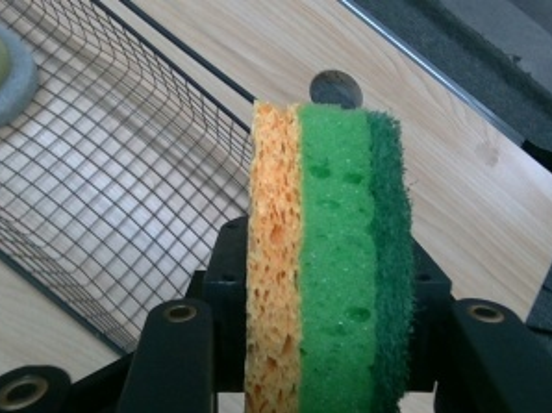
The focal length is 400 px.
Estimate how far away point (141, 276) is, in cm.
28.5
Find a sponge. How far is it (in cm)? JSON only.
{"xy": [328, 263], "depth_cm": 6.6}
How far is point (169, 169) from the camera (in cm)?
30.9
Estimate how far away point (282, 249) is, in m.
0.067
